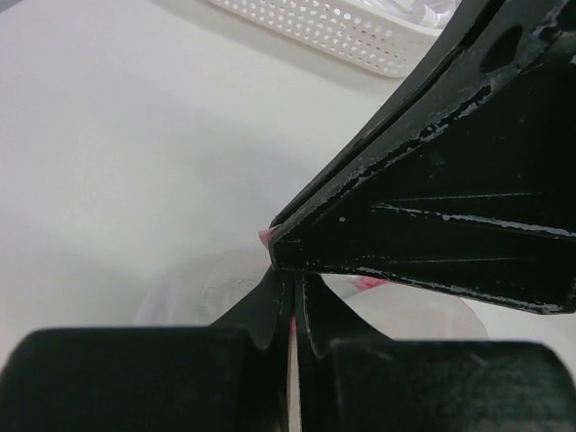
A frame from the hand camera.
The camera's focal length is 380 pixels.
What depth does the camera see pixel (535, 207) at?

Close to 0.087 m.

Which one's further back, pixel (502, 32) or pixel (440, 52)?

Pixel (440, 52), I'd say.

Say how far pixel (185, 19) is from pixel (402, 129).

approx 0.422 m

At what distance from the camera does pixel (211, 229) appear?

Around 0.322 m.

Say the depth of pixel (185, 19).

Roughly 0.430 m from the viewpoint.

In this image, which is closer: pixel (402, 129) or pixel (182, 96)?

Pixel (402, 129), it seems.

